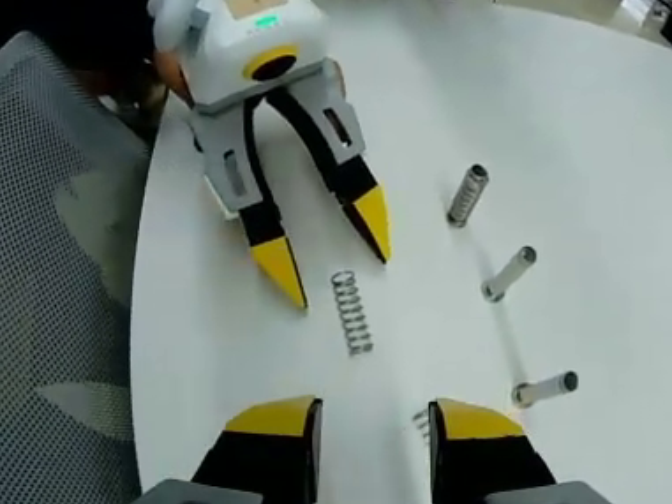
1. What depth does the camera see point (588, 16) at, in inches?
85.6 in
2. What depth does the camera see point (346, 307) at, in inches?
9.4 in
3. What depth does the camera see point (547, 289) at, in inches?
9.6 in
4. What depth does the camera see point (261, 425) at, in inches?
3.6 in
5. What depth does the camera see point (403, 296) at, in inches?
9.6 in
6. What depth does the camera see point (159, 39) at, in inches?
5.2 in
